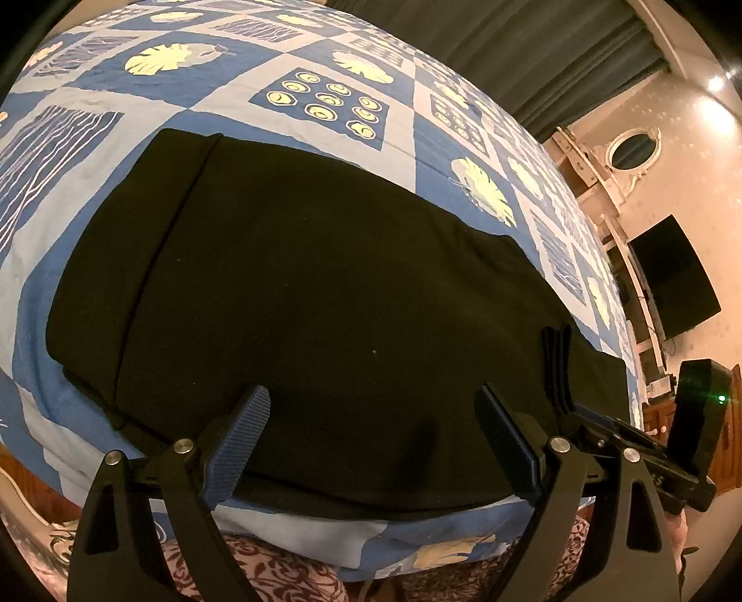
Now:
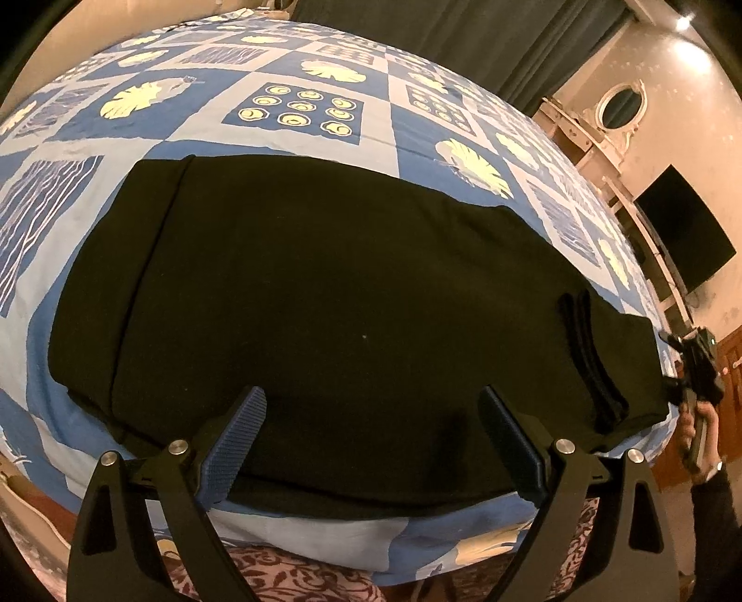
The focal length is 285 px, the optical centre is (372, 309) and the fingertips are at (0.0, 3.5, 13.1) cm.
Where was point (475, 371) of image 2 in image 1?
[464, 391]
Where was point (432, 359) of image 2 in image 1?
[429, 376]
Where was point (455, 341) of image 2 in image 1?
[451, 362]
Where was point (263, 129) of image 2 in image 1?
[290, 117]
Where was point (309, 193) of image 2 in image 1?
[335, 197]
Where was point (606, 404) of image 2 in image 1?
[573, 436]
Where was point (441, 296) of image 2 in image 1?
[444, 318]
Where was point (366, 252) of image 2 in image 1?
[383, 266]
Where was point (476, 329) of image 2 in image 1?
[470, 353]
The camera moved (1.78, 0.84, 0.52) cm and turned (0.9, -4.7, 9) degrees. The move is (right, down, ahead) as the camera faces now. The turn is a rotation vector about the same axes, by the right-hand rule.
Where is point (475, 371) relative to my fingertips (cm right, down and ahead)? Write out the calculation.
Same point in image 1: (464, 391)
Lens distortion: small
Without the rotation = (464, 391) rotated by (-0.9, 4.7, -9) degrees = (504, 381)
Parallax in x = 504 - 475 = 29 px
Pixels from centre = 504 - 372 = 132 px
Depth = (focal length · move right - pixels from centre · move ahead) / parallax = (285 · 1.78 - 132 · 0.52) / 29 = (507.3 - 68.64) / 29 = 438.66 / 29 = 15.1 cm
Right of the camera ≈ 5.9 cm
Down from the camera ≈ 3.5 cm
From the fingertips = (right, down, depth) - fingertips = (5.9, 3.5, 15.1) - (0.0, 3.5, 13.1) = (5.9, 0.0, 2.0) cm
Is that point where the fingertips would close? no
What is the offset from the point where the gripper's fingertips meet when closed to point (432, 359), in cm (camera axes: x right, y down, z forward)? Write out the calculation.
Same point in image 1: (429, 376)
Lens distortion: small
Without the rotation = (429, 376) rotated by (-0.9, 4.7, -9) degrees = (464, 370)
Parallax in x = 464 - 432 = 32 px
Pixels from centre = 464 - 372 = 92 px
Depth = (focal length · move right - pixels from centre · move ahead) / parallax = (285 · 1.78 - 92 · 0.52) / 32 = (507.3 - 47.84) / 32 = 459.46 / 32 = 14.4 cm
Right of the camera = (x - centre x) · depth / focal length = (432 - 372) · 14.4 / 285 = 3.0 cm
Down from the camera = (y - centre y) · depth / focal length = (359 - 309) · 14.4 / 285 = 2.5 cm
From the fingertips = (right, down, depth) - fingertips = (3.0, 2.5, 14.4) - (0.0, 3.5, 13.1) = (3.0, -1.0, 1.3) cm
Is that point where the fingertips would close? maybe
